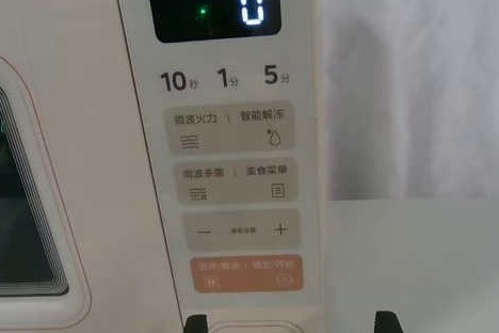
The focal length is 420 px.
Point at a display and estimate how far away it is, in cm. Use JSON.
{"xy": [232, 4], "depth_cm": 16.8}
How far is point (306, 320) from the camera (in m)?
0.234
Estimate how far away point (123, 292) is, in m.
0.232
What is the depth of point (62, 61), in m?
0.182
